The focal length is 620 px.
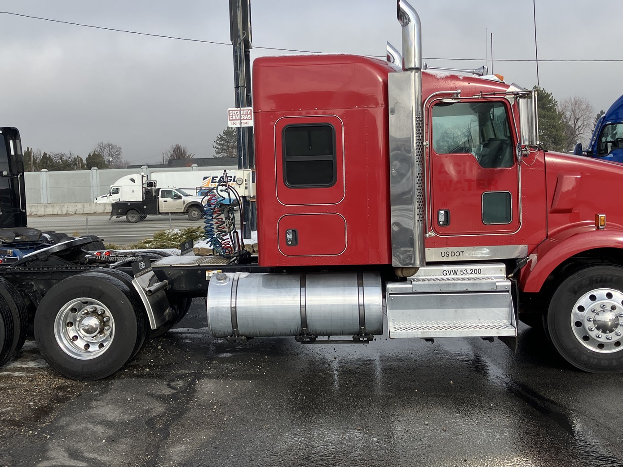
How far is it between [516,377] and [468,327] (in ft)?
2.42

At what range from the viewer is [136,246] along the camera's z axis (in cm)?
1302

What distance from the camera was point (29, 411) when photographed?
5109 millimetres

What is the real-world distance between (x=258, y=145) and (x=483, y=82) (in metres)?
2.09

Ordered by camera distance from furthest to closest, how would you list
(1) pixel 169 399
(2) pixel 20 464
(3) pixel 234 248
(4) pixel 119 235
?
(4) pixel 119 235
(3) pixel 234 248
(1) pixel 169 399
(2) pixel 20 464

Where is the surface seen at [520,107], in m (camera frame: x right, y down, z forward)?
(1.82, -1.10, 5.42)

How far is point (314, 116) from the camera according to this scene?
544 cm

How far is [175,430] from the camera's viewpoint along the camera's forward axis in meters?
4.73

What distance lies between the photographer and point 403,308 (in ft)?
18.4

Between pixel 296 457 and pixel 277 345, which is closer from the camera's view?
pixel 296 457

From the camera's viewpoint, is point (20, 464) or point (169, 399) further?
point (169, 399)

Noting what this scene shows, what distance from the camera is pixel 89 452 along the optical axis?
4.35 metres

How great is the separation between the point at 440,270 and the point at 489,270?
433 mm

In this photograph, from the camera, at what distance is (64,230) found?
25848 millimetres

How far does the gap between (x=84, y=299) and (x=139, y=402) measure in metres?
1.17

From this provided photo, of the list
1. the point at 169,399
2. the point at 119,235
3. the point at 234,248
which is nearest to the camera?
the point at 169,399

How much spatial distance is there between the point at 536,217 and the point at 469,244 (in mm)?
655

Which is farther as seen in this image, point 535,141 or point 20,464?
point 535,141

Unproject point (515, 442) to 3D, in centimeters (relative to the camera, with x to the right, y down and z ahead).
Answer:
(142, 145, 446)

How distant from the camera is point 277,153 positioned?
18.1 ft

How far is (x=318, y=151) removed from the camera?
549 cm

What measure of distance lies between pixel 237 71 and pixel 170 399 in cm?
516

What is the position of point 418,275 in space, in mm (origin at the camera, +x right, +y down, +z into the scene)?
(978, 380, 5729)
